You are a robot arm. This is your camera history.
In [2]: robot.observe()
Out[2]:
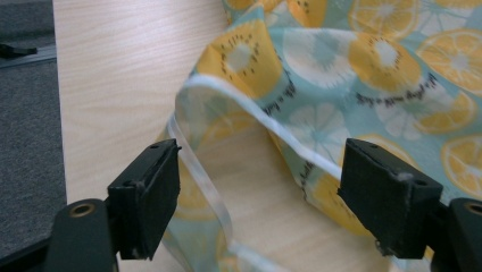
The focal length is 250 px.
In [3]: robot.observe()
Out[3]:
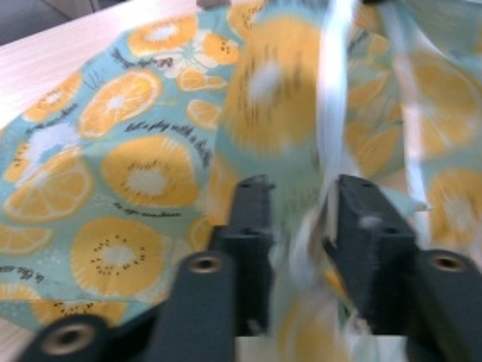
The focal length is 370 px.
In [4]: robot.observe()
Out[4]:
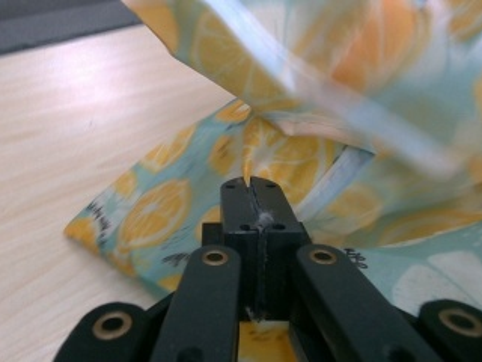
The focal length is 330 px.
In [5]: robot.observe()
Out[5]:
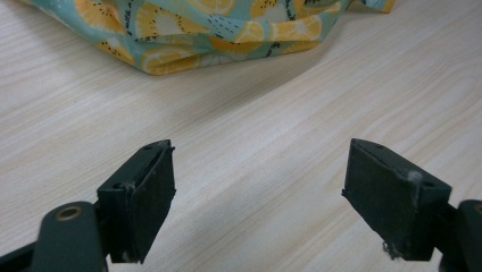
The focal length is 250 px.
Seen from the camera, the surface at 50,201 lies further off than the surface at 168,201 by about 0.04 m.
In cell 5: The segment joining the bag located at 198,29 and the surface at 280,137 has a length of 0.08 m.
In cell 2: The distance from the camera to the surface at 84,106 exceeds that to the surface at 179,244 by 0.07 m.
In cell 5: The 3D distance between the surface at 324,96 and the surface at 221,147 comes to 0.08 m.
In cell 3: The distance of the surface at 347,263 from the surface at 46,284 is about 0.19 m.
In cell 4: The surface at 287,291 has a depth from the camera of 0.08 m.
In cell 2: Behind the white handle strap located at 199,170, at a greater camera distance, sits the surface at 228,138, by 0.06 m.
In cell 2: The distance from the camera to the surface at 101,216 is 0.06 m.
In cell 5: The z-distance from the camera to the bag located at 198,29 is 0.14 m.
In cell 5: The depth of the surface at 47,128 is 0.16 m.
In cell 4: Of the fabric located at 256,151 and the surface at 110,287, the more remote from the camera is the surface at 110,287.
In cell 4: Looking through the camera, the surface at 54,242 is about 0.21 m away.
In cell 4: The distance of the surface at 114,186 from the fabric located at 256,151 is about 0.13 m.
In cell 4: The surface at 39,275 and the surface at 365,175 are 0.20 m apart.
